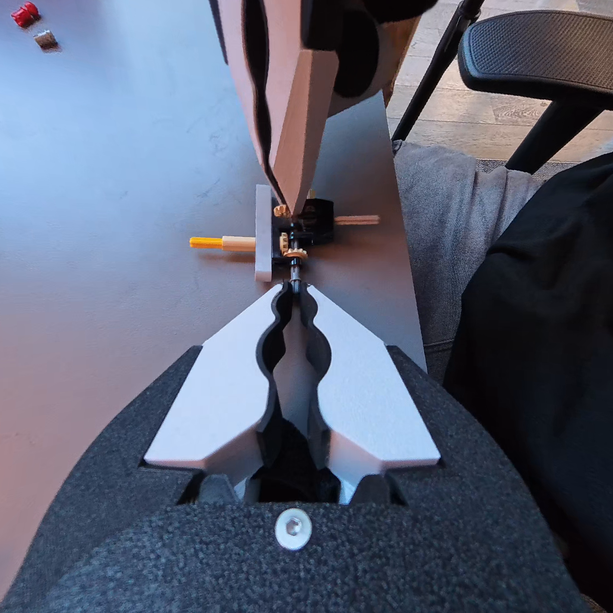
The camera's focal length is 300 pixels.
Measured from the camera, the point at [218, 404] is 7.4 cm away.
Out of the point at [369, 318] and the point at [152, 453], the one further from the camera is the point at [369, 318].
Along the camera's viewing axis, the point at [431, 71] is 53.6 cm out.
Along the camera's viewing axis, the point at [611, 391] is 17.0 cm out.
The estimated depth of the point at [233, 311] from the camera is 14.7 cm.
